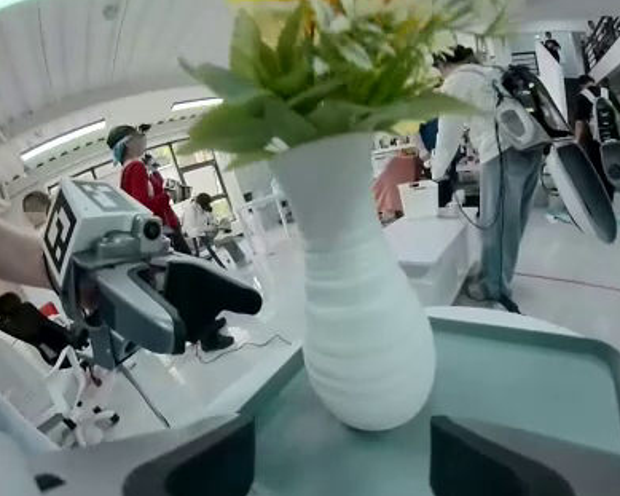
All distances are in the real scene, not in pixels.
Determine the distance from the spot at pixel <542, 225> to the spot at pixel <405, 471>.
302.5cm
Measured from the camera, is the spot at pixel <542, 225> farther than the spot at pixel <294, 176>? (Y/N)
Y
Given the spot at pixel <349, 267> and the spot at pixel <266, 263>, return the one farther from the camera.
The spot at pixel <266, 263>, by depth.
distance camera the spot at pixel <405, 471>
Approximately 11.5cm.
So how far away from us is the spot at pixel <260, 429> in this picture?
About 18.6cm.
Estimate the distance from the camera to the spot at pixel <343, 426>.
I'd estimate 16.7cm.
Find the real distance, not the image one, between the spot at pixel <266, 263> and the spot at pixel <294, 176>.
About 298.3cm, straight-line.
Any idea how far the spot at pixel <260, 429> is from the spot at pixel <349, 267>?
I'd say 18.2cm.
